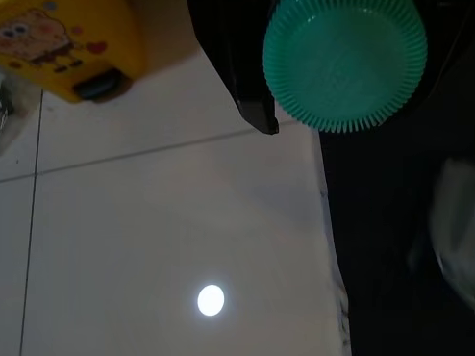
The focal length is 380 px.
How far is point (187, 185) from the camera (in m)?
0.596
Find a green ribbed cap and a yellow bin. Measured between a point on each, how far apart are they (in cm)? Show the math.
Green ribbed cap: at (346, 47), depth ≈ 6.6 cm
Yellow bin: at (49, 18), depth ≈ 48.0 cm
Difference across the image ≈ 36.2 cm
Depth difference = 48.0 - 6.6 = 41.4 cm
Distance = √(difference across the image² + depth difference²) = √(36.2² + 41.4²) = 55.0 cm
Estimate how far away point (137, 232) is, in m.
0.596
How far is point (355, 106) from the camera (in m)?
0.073
